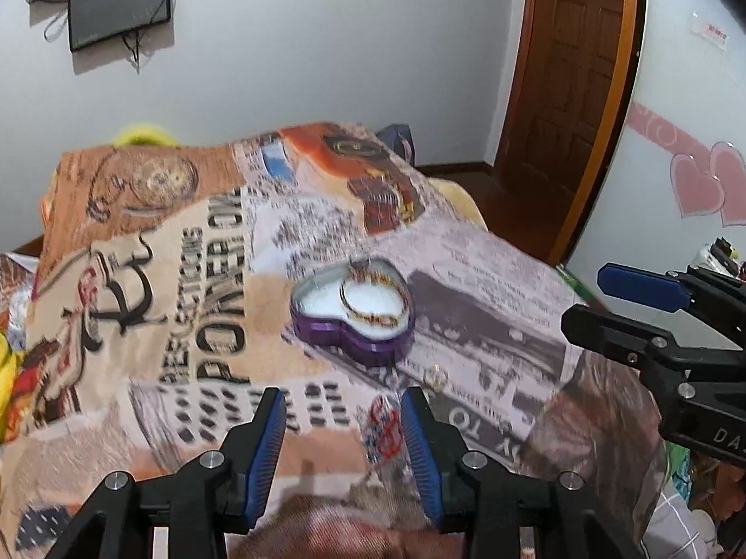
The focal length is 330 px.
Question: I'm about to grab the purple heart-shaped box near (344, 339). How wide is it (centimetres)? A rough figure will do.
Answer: ~9 cm.

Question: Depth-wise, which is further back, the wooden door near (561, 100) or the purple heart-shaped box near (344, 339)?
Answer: The wooden door.

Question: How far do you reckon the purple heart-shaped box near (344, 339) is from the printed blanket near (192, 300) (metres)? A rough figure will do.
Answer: ~0.15 m.

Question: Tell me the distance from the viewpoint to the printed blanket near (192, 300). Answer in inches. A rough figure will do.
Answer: ~11 in.

